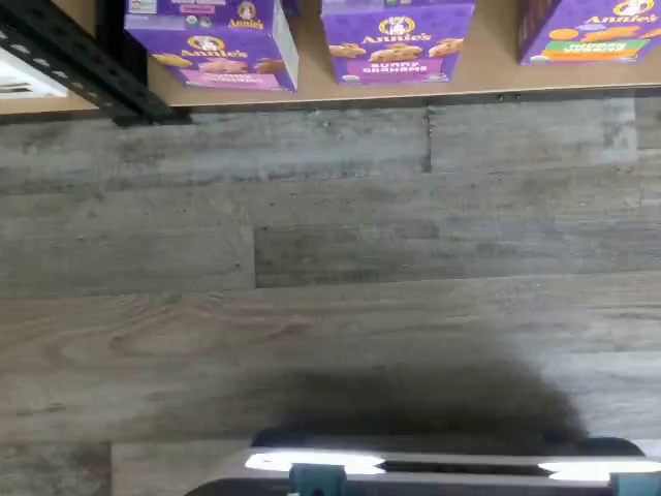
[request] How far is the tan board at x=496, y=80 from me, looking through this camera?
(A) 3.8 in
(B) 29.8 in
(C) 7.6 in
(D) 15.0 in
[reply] (B) 29.8 in
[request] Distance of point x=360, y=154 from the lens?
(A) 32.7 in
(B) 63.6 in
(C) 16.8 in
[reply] (A) 32.7 in
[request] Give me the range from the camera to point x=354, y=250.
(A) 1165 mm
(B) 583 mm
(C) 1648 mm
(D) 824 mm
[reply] (D) 824 mm
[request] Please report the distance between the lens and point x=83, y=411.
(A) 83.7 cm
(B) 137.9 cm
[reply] (A) 83.7 cm
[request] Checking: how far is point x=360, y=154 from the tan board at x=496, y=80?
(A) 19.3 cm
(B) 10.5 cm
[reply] (A) 19.3 cm
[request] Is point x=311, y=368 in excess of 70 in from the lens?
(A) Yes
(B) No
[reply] (B) No
